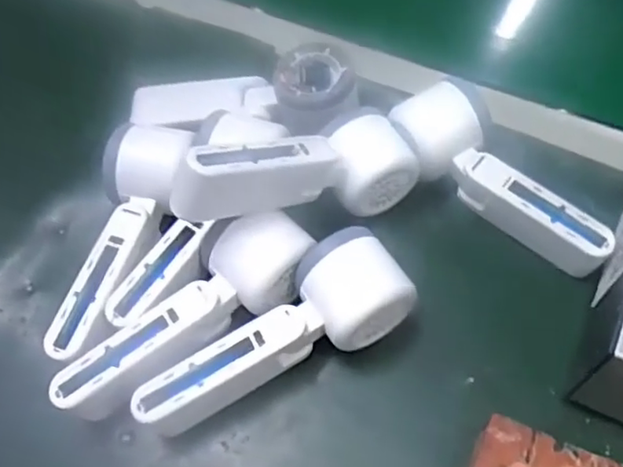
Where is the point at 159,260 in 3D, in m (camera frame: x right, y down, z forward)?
(-0.091, 0.016, 0.371)

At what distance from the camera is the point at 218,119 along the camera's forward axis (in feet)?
1.32

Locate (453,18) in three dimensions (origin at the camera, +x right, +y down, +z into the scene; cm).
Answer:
(20.7, -31.3, 87.2)

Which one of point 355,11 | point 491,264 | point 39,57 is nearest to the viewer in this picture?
point 491,264

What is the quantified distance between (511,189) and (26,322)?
1.047 ft

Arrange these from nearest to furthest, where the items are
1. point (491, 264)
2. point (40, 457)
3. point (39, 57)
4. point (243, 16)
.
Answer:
point (40, 457), point (491, 264), point (243, 16), point (39, 57)

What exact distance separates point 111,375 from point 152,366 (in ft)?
0.08

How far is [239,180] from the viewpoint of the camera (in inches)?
12.90

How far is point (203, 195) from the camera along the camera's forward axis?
1.061ft

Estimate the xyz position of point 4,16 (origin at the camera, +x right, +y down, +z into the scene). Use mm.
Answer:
(-289, -205, 585)

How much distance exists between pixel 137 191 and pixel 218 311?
4.18 inches

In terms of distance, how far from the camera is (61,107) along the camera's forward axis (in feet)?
2.21

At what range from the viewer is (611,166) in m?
0.42

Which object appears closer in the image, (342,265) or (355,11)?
(342,265)

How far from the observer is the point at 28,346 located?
1.259 feet

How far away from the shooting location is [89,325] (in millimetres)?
352

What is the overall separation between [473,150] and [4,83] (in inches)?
17.93

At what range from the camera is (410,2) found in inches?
34.46

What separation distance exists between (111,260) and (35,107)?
353mm

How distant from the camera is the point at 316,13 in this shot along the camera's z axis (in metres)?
0.88

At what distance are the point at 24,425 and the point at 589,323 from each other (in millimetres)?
338

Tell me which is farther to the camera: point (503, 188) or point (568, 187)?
point (568, 187)

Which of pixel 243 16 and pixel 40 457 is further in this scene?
pixel 243 16
